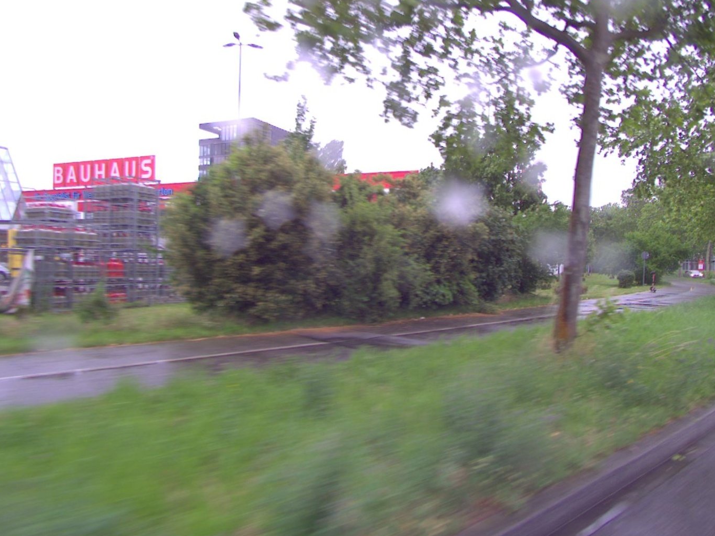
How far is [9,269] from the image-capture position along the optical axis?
609 inches

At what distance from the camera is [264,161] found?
12.6 metres

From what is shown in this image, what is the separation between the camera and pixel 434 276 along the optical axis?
14.7m

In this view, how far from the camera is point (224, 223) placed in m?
10.7

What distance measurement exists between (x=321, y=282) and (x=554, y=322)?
235 inches

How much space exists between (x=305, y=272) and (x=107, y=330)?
168 inches

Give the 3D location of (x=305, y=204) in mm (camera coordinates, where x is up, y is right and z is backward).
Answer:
(1341, -1116, -11488)

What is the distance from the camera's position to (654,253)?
43.2m

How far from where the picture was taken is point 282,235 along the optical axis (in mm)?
11087

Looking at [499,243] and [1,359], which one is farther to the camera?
[499,243]

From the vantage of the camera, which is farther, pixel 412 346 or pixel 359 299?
pixel 359 299

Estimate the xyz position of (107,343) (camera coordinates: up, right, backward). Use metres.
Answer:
(-1.23, -4.22, -8.95)

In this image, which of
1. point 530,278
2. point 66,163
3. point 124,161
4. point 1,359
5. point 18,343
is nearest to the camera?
point 1,359

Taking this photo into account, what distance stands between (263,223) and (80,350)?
4.07m

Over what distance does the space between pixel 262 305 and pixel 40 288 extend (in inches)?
303

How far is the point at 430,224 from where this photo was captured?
50.7 ft

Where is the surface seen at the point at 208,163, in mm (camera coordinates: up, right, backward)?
(2115, -3135, -11150)

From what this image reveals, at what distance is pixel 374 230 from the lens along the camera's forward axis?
14007 millimetres

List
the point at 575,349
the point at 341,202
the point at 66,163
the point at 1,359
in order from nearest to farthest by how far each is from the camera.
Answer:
the point at 575,349 → the point at 1,359 → the point at 341,202 → the point at 66,163

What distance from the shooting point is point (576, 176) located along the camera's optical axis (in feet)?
23.3

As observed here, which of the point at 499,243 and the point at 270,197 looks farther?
the point at 499,243

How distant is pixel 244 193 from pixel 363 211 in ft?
12.1

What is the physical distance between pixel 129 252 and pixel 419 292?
11.2m
